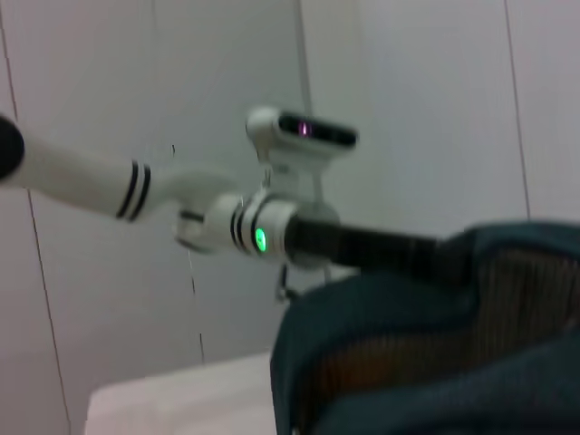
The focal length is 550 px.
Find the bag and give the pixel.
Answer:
[452, 362]

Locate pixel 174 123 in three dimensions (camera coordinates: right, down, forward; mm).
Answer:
(-311, -246, 1406)

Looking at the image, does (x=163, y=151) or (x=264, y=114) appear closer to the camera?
(x=264, y=114)

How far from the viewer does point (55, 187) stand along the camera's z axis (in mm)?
475

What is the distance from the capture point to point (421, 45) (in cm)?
91.1

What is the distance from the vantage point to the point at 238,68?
1428mm

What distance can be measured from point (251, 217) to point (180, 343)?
107.5cm

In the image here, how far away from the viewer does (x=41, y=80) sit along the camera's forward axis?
1.328 meters

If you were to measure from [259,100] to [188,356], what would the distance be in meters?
0.712

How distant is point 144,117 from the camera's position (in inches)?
54.68

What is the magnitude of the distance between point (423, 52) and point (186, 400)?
0.648 m

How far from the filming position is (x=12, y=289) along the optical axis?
137.1cm

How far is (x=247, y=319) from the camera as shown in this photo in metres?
1.504

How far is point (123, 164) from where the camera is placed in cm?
51.0

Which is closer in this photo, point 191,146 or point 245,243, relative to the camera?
point 245,243

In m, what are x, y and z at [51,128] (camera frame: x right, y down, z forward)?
(-0.595, -0.223, 1.344)

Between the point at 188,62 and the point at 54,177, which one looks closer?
the point at 54,177

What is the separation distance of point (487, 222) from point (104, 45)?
1013 mm
